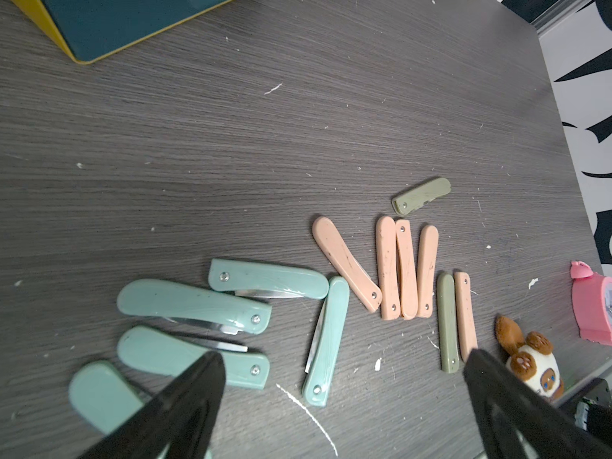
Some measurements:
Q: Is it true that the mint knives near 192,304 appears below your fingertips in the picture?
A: no
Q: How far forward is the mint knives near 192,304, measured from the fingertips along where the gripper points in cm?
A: 7
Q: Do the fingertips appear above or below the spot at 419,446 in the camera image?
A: above
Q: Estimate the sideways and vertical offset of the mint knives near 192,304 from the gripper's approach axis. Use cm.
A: left: 10, then down: 4
